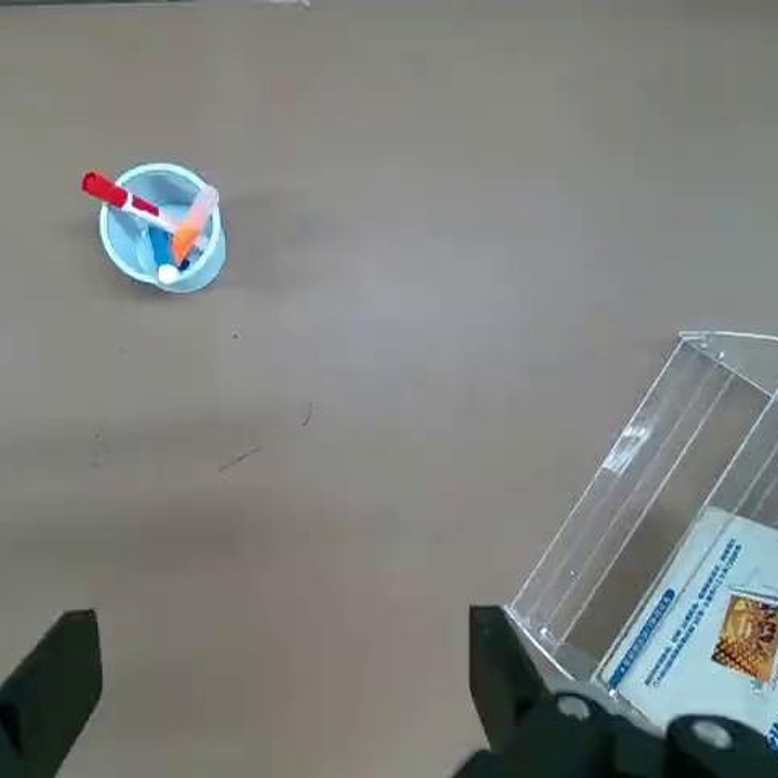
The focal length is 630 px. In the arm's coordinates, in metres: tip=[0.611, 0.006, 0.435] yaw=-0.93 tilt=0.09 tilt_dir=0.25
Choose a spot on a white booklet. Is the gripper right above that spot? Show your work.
White booklet: pixel (735, 639)
Spot straight below the gripper: (302, 434)
Offset right in the picture ~ 0.305 m
Offset up in the picture ~ -0.134 m
Picture right, in the arm's axes = (cos(yaw), sin(yaw)) = (cos(-0.93), sin(-0.93)) = (0.598, -0.802)
Picture up, in the arm's axes = (-sin(yaw), cos(yaw)) = (0.802, 0.598)
Move = offset right * picture right + offset up * picture up = 0.305 * (0.598, -0.802) + (-0.134) * (0.802, 0.598) = (0.075, -0.325) m
Goal = tip + move = (0.611, 0.006) + (0.075, -0.325) = (0.686, -0.319) m
Length of the move = sqrt(0.075**2 + (-0.325)**2) = 0.334 m
Lined up (within 0.02 m)? 0.334 >= 0.02, so no
